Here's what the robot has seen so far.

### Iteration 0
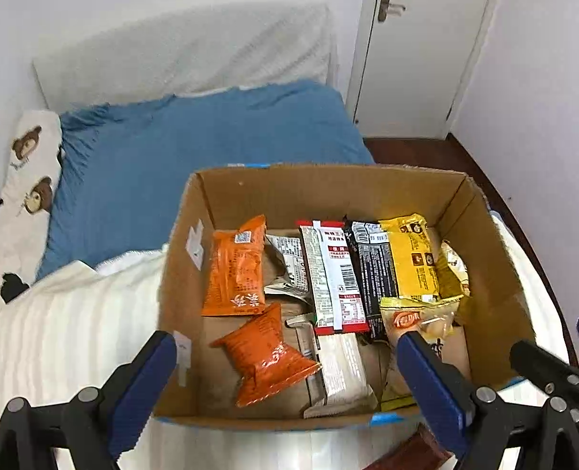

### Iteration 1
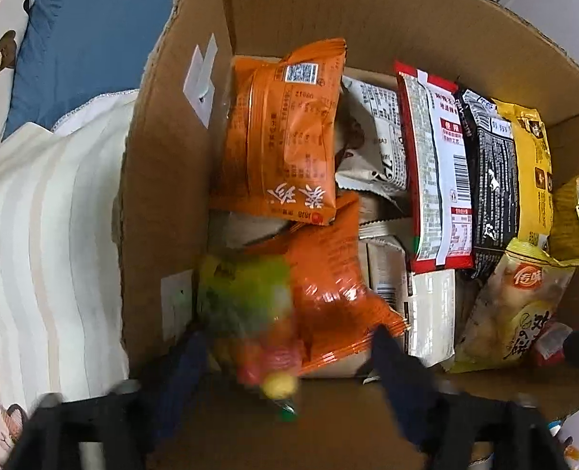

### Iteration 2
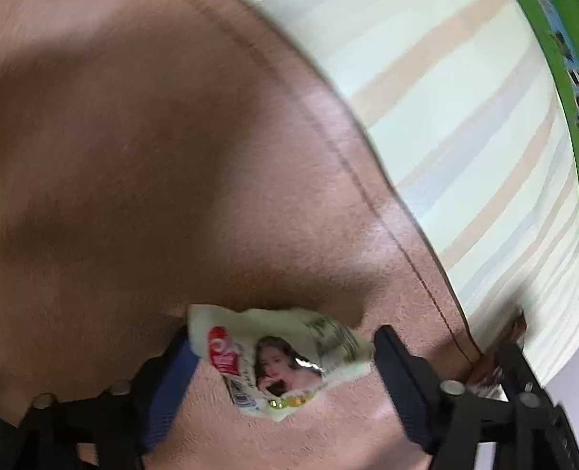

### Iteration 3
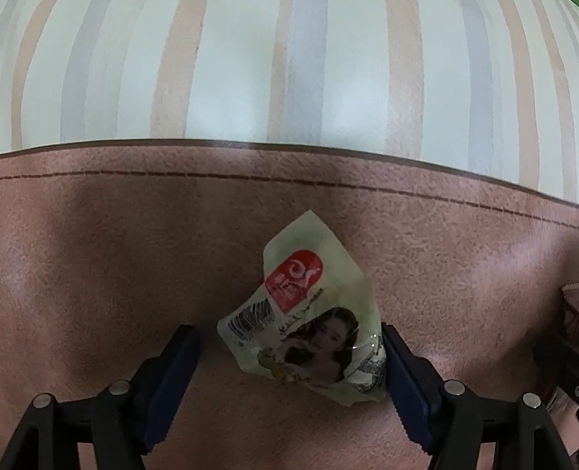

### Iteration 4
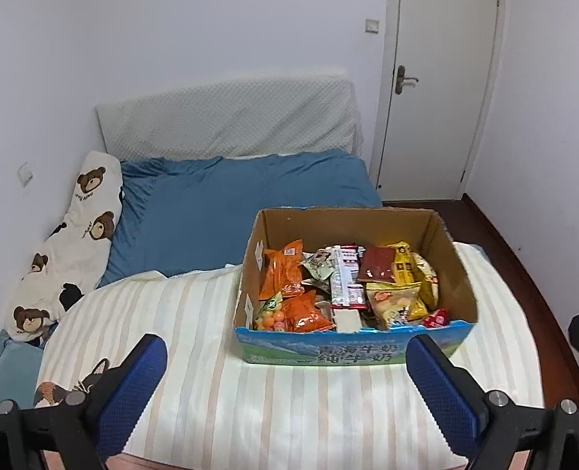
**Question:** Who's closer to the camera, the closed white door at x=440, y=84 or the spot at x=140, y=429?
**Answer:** The spot at x=140, y=429.

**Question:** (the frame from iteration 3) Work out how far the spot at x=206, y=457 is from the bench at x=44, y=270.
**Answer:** 5.0 inches.

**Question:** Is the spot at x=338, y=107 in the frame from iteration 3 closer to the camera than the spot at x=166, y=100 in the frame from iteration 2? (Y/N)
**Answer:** N.

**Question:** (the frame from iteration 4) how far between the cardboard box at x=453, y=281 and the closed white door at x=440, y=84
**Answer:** 61.6 inches.

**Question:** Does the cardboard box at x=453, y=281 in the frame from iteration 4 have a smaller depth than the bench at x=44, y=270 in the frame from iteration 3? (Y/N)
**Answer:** N.

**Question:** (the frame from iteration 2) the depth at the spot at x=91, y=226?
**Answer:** 3.1 inches.

